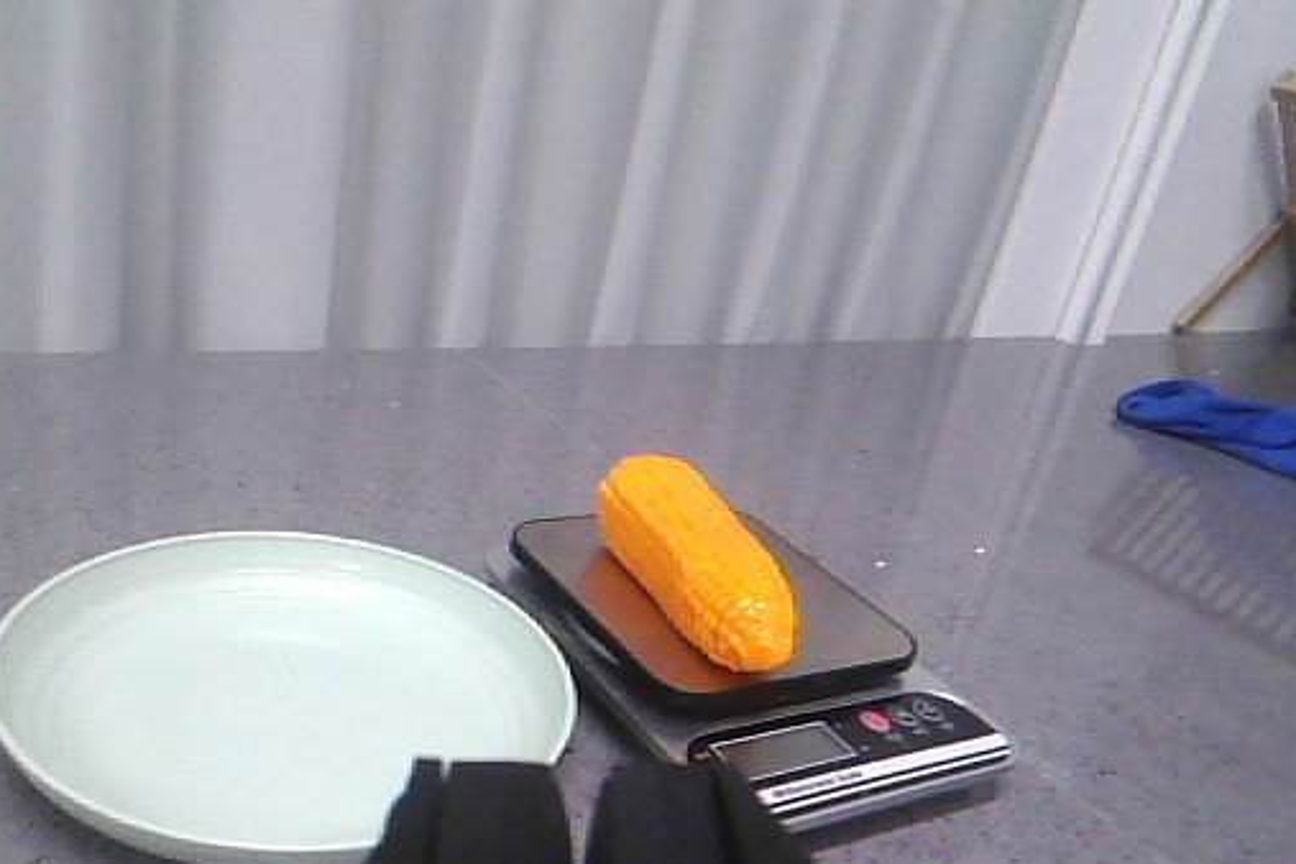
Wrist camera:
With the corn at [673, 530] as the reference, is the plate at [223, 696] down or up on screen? down
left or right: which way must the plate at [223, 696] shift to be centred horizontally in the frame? right
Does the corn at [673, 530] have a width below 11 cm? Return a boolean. true
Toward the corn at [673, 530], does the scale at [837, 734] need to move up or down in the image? up
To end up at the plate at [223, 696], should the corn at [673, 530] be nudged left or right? left
